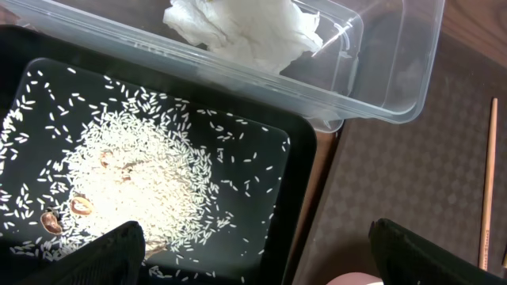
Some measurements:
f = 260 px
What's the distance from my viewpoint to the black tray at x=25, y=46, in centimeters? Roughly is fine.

20 cm

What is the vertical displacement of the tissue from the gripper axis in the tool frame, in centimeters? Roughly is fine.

6 cm up

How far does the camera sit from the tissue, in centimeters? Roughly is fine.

23 cm

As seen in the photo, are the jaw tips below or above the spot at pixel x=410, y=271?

above

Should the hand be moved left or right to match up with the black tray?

left

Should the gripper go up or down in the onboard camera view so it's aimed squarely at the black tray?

up

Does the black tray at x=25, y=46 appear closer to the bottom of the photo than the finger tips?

no

